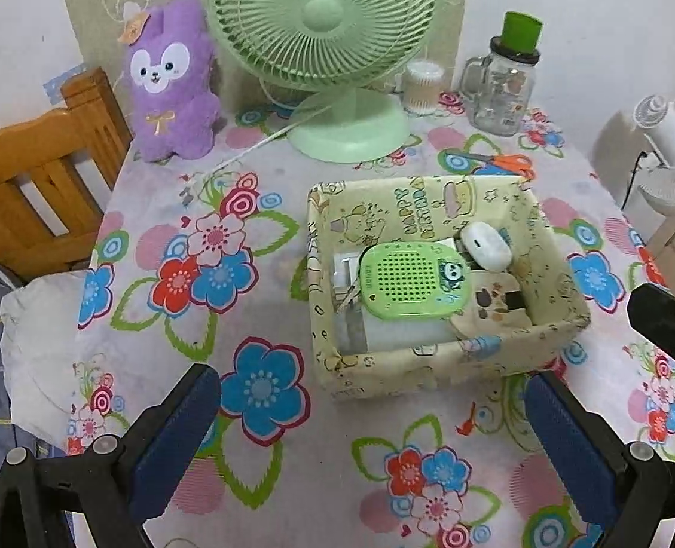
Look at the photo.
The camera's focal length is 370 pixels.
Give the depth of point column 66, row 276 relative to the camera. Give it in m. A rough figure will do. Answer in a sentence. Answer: Point column 66, row 276 lies at roughly 0.46 m from the camera.
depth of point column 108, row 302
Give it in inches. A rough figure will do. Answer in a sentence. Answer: Measured from the camera, point column 108, row 302 is 14 in away.
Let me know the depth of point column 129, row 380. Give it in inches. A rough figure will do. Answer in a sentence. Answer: The distance from the camera to point column 129, row 380 is 12 in.
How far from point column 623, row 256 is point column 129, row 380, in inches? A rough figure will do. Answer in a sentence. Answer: Measured point to point, point column 129, row 380 and point column 623, row 256 are 23 in apart.
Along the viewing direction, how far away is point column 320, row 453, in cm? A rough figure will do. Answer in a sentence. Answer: Point column 320, row 453 has a depth from the camera of 27 cm.
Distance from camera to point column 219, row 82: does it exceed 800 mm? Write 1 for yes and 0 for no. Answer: 0
